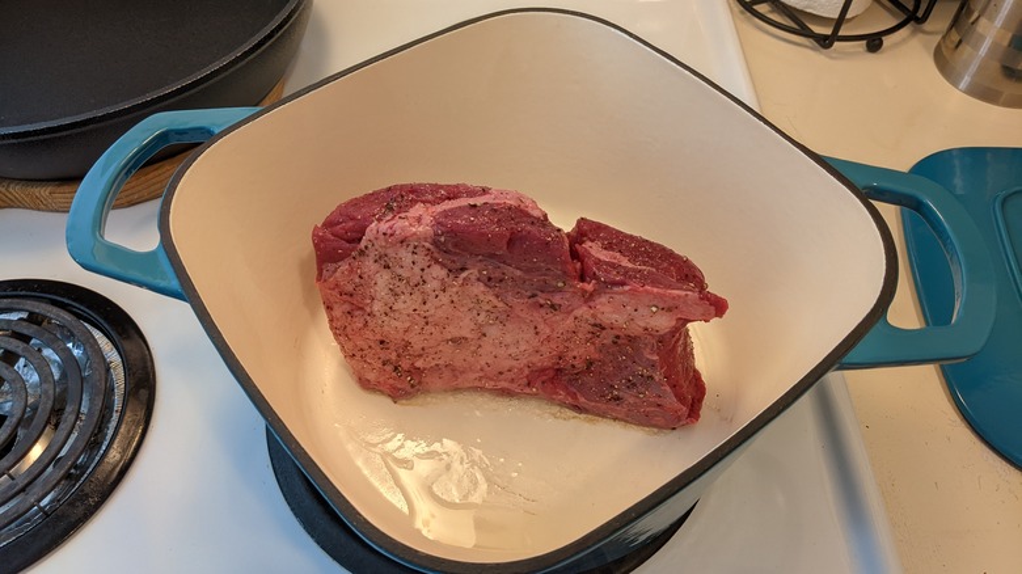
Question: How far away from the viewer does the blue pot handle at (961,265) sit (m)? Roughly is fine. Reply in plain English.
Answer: The camera sees the blue pot handle at (961,265) at a depth of 0.37 meters.

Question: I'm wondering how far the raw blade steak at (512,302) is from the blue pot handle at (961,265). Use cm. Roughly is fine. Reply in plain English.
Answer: A straight line from the blue pot handle at (961,265) to the raw blade steak at (512,302) would be 19 centimeters long.

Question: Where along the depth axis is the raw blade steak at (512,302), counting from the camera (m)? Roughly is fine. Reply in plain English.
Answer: Measured from the camera, the raw blade steak at (512,302) is 0.42 meters away.

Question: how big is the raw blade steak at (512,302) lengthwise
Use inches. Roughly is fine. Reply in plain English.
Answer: In the real world, the longest dimension of the raw blade steak at (512,302) is about 7 inches.

